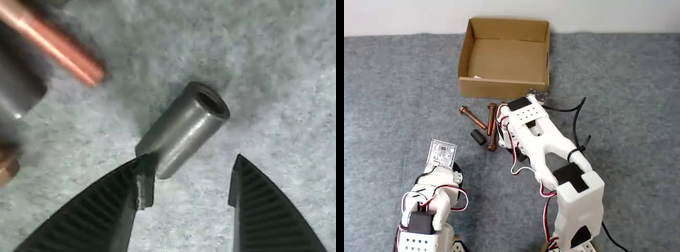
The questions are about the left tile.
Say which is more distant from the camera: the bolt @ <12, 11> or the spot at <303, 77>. That's the spot at <303, 77>.
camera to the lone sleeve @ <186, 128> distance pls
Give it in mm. Roughly 112 millimeters.
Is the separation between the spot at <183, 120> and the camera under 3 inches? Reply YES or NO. NO
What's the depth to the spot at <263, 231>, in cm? About 9.1 centimeters from the camera.
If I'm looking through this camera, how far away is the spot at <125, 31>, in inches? Estimated at 4.3 inches.
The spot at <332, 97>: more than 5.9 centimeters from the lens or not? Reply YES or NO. YES
